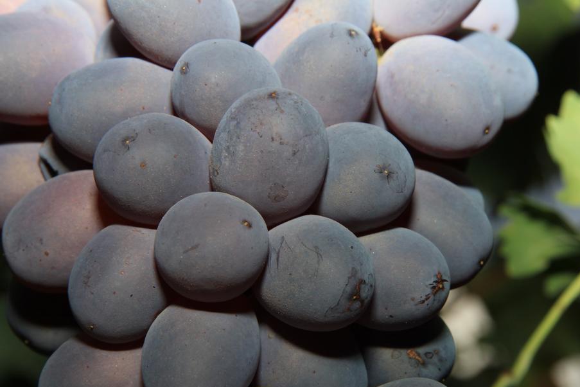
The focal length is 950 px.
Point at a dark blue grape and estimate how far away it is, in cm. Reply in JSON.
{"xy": [271, 153], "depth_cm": 16.5}
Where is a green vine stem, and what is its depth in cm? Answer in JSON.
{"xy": [546, 326], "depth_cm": 23.4}
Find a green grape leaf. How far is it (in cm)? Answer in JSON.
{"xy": [534, 238], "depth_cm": 27.5}
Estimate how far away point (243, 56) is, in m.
0.173
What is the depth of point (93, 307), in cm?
16.8
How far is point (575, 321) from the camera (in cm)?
36.0
